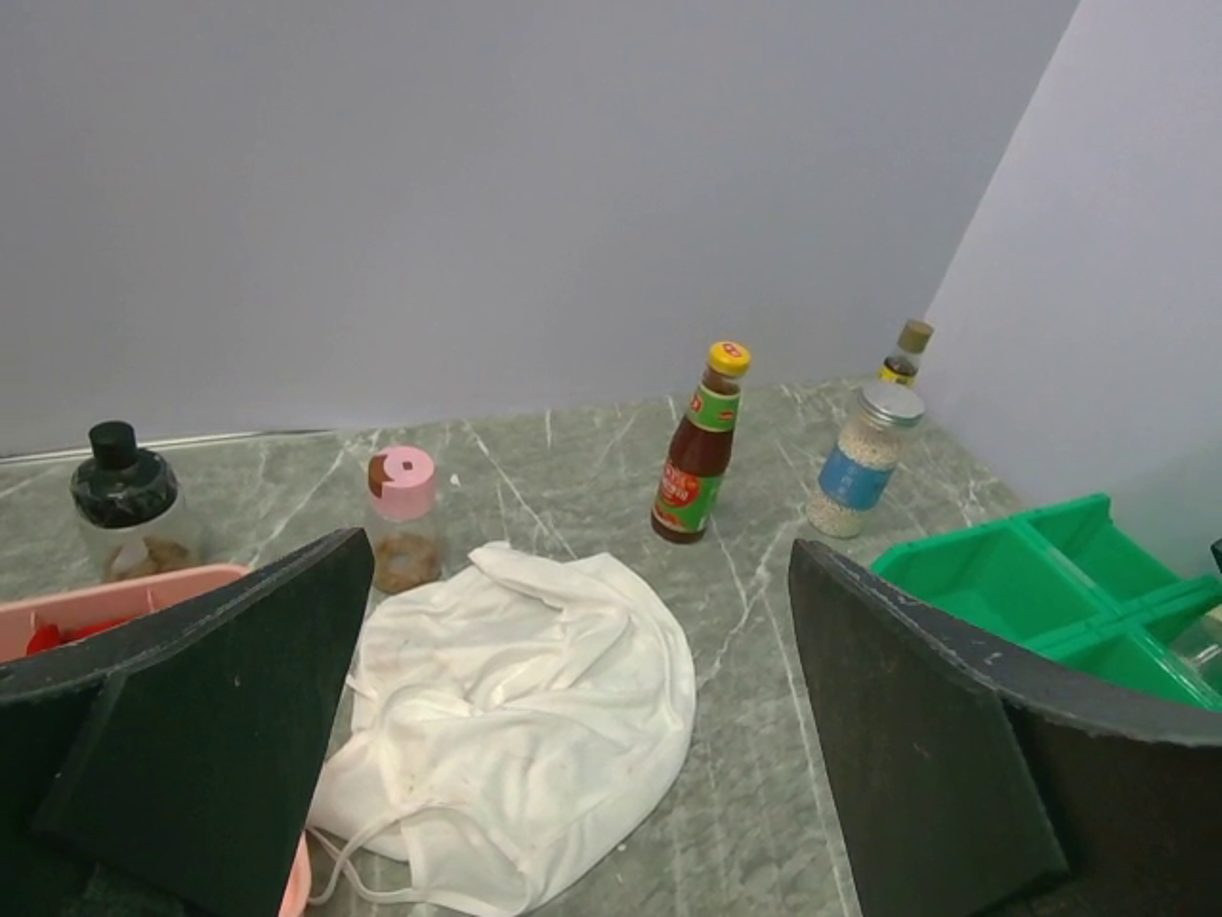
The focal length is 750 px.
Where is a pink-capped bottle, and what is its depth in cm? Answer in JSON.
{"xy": [401, 524], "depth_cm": 54.9}
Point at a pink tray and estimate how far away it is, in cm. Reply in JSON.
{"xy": [142, 597], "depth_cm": 45.7}
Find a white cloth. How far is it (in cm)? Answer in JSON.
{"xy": [524, 711], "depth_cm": 49.1}
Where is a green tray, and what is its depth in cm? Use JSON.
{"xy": [1054, 581], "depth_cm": 61.8}
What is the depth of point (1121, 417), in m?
0.753
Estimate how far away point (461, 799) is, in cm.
44.7
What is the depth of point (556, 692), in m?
0.516
